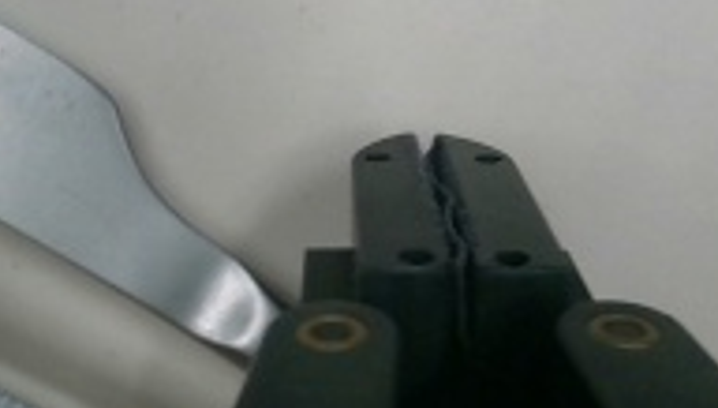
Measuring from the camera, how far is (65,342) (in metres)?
0.10

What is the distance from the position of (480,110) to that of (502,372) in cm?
4.6

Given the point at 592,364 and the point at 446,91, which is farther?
the point at 446,91

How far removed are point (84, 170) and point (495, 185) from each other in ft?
0.17

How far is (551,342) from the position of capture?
0.250 feet

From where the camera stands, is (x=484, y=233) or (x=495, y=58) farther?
(x=495, y=58)

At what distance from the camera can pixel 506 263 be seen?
82 mm

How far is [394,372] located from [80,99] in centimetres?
6.1

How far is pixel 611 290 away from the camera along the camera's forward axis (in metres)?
0.12

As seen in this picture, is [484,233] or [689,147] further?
[689,147]

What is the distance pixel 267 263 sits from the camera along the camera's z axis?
0.358ft

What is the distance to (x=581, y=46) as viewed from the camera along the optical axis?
0.12 m

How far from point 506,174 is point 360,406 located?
42mm

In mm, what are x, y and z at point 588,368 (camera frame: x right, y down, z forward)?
(20, 14, 68)

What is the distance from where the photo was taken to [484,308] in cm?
7.9

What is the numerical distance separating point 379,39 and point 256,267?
0.117ft

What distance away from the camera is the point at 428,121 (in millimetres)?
113

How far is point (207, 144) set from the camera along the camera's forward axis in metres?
0.11

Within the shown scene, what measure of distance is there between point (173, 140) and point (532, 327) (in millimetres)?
55

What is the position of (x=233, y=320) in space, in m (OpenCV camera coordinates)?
(-0.017, 0.016, 0.108)

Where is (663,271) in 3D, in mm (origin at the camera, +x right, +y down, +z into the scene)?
(44, 10, 117)
